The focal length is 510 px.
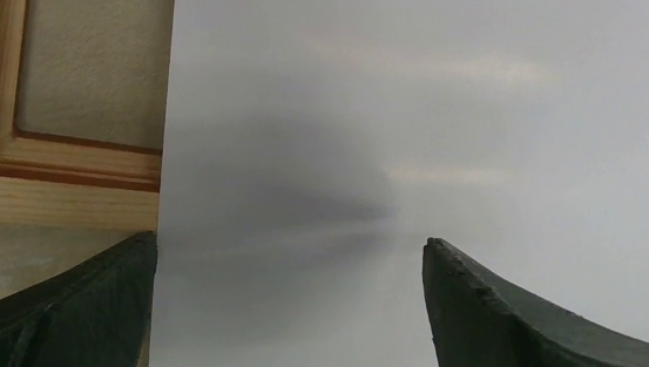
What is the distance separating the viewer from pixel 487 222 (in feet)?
0.688

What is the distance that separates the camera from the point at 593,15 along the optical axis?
19.0cm

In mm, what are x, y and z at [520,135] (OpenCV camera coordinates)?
(77, -19, 199)

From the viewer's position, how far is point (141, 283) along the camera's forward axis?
0.130 metres

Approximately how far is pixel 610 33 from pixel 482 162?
7.2 cm

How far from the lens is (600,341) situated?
0.076m

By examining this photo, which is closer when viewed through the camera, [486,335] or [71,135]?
[486,335]

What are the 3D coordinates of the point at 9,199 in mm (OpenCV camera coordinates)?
(-82, 4, 129)

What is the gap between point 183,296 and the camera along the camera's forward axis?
17.9 centimetres

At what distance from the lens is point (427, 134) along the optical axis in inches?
7.27

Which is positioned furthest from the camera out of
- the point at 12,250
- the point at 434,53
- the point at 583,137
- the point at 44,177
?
the point at 583,137

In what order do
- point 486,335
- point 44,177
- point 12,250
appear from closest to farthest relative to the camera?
point 486,335 < point 44,177 < point 12,250

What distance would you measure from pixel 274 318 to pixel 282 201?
5.0 cm

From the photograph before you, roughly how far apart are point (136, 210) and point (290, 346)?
9.1 centimetres

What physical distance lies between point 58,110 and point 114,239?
0.146 ft

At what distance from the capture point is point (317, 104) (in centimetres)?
16.7

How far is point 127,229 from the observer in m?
0.147

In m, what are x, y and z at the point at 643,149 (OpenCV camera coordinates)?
(0.143, -0.015, 0.225)

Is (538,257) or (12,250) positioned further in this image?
(538,257)

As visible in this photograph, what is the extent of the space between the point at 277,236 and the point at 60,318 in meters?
0.098

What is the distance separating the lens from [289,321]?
199 mm

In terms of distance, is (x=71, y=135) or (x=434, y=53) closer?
(x=71, y=135)

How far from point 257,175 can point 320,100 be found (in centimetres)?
3.3
